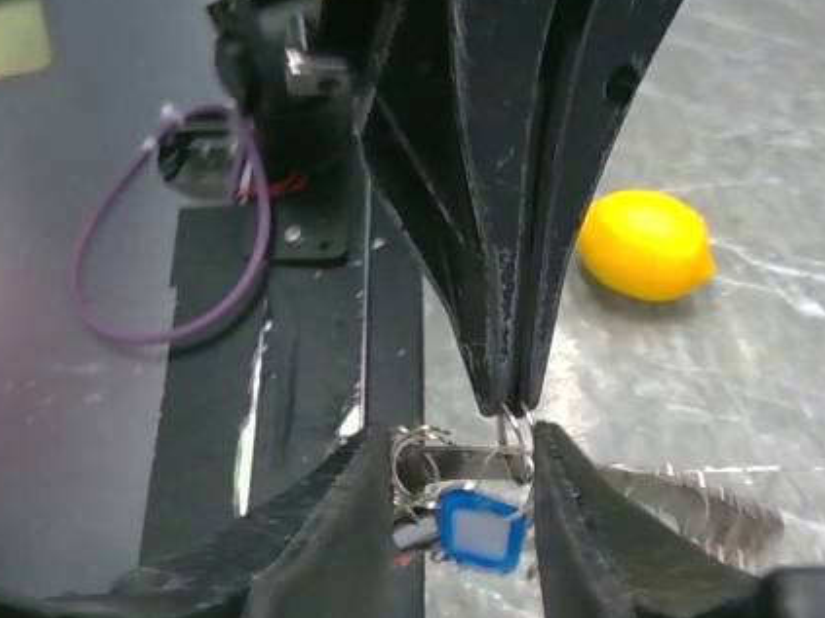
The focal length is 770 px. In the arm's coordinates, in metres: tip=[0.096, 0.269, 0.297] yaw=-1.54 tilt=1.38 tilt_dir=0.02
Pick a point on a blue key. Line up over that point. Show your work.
Blue key: pixel (482, 531)
Where the gripper would land: (459, 502)
Gap right in the image: about 0.006 m
Gap up in the image: about -0.005 m
Image right, in the arm's axes = (cos(yaw), sin(yaw)) = (cos(-1.54), sin(-1.54)) = (0.031, -1.000)
Image up, in the arm's axes = (-sin(yaw), cos(yaw)) = (1.000, 0.031)
Move = gap right * image right + gap up * image up = 0.006 * (0.031, -1.000) + (-0.005) * (1.000, 0.031) = (-0.005, -0.006) m
Target = tip + move = (0.096, 0.269) + (-0.005, -0.006) = (0.091, 0.263) m
Length of the move = sqrt((-0.005)^2 + (-0.006)^2) = 0.008 m
Lined up to begin with (within 0.02 m)? 0.008 < 0.02, so yes
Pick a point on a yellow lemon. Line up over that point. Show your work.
Yellow lemon: pixel (642, 240)
Where the gripper would land: (459, 502)
Gap right in the image: about 0.107 m
Gap up in the image: about 0.226 m
Image right, in the arm's axes = (cos(yaw), sin(yaw)) = (cos(-1.54), sin(-1.54)) = (0.031, -1.000)
Image up, in the arm's axes = (-sin(yaw), cos(yaw)) = (1.000, 0.031)
Move = gap right * image right + gap up * image up = 0.107 * (0.031, -1.000) + 0.226 * (1.000, 0.031) = (0.229, -0.100) m
Target = tip + move = (0.096, 0.269) + (0.229, -0.100) = (0.325, 0.169) m
Length of the move = sqrt(0.229^2 + (-0.100)^2) = 0.250 m
Lined up to begin with (within 0.02 m)? 0.250 >= 0.02, so no
